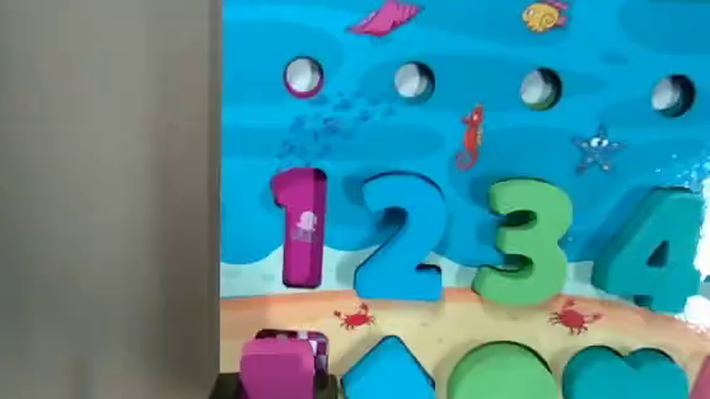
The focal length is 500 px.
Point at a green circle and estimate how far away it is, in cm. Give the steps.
Location: (503, 395)
Opposite edges: (447, 395), (557, 395)
Size in pixels = 557 - 447 = 110 px
Actual size ≈ 3.8 cm
Depth = focal length * actual size / size in pixels = 500 * 3.8 / 110 = 17.3 cm
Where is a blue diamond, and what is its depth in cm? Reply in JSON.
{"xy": [391, 388], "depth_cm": 17.0}
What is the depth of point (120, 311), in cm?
17.7
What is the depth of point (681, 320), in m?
0.168
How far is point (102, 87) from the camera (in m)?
0.162
